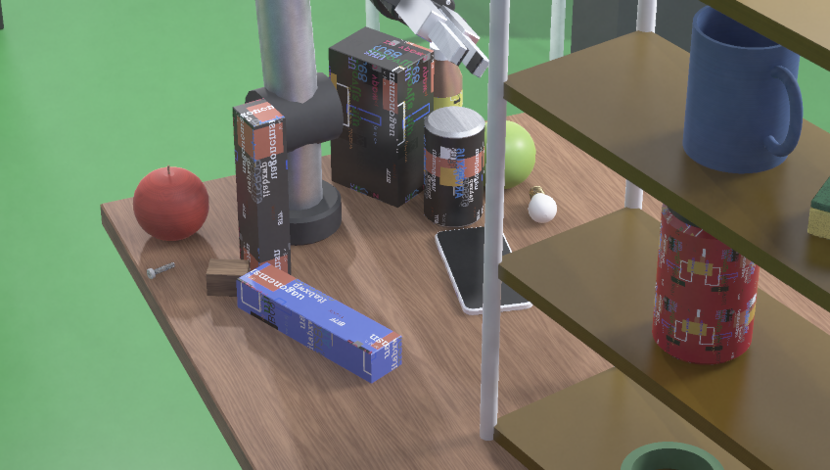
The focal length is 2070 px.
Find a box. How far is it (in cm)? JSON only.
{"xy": [319, 322], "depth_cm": 207.0}
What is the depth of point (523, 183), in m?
2.37
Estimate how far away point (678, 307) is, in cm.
170.7
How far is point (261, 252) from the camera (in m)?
2.17
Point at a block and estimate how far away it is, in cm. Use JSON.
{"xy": [225, 276], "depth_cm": 215.9}
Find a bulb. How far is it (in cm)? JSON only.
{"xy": [541, 206], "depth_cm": 227.5}
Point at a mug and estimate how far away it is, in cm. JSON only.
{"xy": [740, 97], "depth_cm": 160.0}
